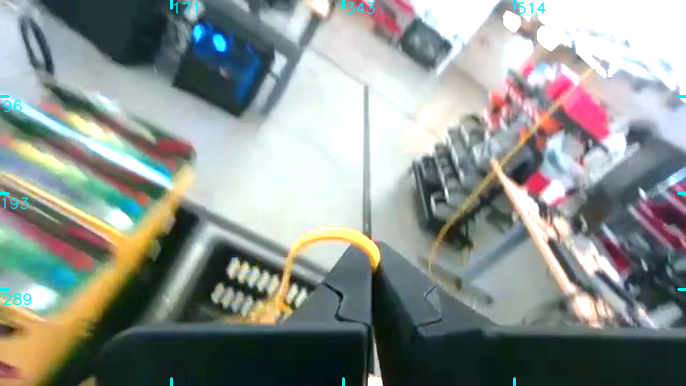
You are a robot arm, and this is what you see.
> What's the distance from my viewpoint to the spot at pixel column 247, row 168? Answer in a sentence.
It's 1.97 m away.
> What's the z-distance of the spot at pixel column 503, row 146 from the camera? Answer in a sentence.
It's 2.28 m away.
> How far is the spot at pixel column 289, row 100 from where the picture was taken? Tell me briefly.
2.94 m, roughly.
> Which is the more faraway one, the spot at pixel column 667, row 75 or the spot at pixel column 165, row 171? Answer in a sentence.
The spot at pixel column 667, row 75 is the farther one.
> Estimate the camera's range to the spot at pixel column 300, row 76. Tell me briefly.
3.45 m.
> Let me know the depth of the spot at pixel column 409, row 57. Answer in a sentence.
It's 5.24 m away.
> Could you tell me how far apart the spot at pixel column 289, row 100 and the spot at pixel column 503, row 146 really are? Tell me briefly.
Best guess: 1.71 m.
